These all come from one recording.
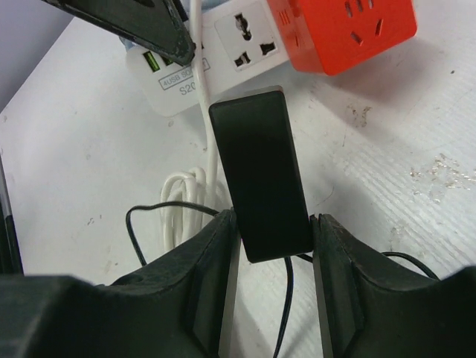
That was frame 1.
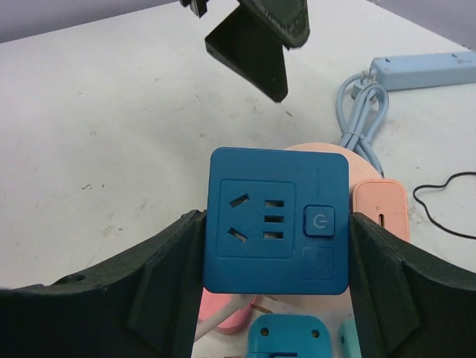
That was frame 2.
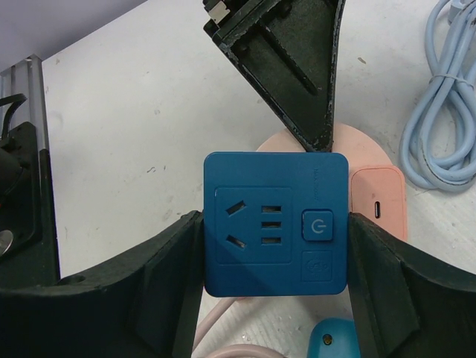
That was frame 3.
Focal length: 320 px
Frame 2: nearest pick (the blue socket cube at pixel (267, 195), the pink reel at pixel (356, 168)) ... blue socket cube
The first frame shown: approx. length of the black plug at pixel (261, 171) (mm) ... 67
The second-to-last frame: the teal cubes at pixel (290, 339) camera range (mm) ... 221
